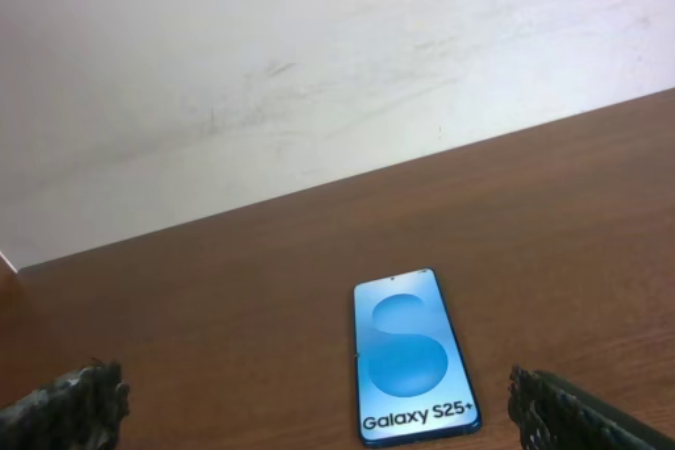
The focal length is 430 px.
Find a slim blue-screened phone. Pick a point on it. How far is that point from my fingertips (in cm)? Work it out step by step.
Where the fingertips would meet: pixel (322, 388), depth ≈ 9.5 cm
Slim blue-screened phone: pixel (419, 405), depth ≈ 27.1 cm
Forward = object depth - fingertip depth = 27.1 - 9.5 = 17.6 cm
Right of the fingertips ≈ 5.9 cm
Down from the fingertips ≈ 7.3 cm
Straight-line distance = √(forward² + right² + down²) = √(17.6² + 5.9² + 7.3²) = 19.9 cm
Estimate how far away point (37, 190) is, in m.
0.64
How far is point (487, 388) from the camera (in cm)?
27.5
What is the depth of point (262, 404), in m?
0.32
